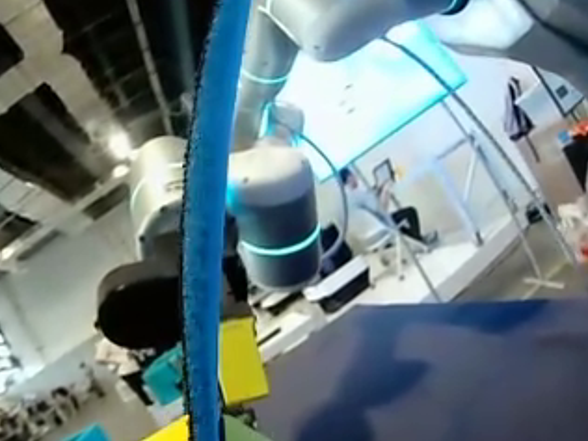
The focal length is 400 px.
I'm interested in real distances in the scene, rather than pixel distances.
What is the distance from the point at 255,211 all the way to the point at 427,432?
0.28 m

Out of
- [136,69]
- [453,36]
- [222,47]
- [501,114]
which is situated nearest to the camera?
[222,47]

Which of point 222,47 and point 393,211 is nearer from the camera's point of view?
point 222,47

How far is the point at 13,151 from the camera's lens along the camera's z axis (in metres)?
5.74

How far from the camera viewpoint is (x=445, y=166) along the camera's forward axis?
11.081 feet

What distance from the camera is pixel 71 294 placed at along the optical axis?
674.3 cm

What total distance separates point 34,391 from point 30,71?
19.662 ft

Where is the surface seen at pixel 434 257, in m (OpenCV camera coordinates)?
(1.316, 0.309, 3.493)

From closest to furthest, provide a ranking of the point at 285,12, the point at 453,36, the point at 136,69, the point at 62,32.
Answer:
the point at 285,12 < the point at 453,36 < the point at 62,32 < the point at 136,69

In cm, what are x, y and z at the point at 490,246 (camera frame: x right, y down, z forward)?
(159.5, 15.9, 289.2)

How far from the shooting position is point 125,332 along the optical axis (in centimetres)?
25.8

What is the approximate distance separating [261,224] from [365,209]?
3320 mm

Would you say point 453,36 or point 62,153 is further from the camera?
point 62,153

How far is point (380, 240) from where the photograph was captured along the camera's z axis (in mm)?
3793

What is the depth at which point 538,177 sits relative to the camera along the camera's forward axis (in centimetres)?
263.9

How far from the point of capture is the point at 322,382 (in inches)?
24.87

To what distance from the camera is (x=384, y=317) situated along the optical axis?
31.40 inches

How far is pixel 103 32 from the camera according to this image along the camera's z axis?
5149mm

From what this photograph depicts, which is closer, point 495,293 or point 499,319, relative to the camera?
point 499,319

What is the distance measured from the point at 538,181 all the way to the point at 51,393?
8142 millimetres

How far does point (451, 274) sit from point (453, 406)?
2.68m

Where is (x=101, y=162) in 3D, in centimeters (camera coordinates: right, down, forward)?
(-384.6, -126.4, 728.3)

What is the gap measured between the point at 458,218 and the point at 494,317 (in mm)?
3364
